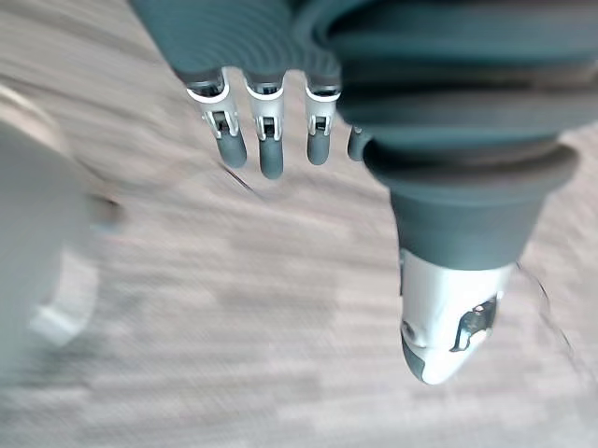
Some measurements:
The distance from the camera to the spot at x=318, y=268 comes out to 27.9 inches.
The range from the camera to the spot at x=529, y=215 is 4.9 inches.
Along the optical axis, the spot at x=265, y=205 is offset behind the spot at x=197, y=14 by 22.7 inches.
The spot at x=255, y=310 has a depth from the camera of 25.0 inches.
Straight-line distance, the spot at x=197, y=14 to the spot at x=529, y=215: 5.6 inches.
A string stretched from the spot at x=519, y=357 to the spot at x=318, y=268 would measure 42.1 inches.
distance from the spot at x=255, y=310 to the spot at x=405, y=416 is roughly 24.1 inches
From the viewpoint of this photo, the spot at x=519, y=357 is 46.2 inches away.
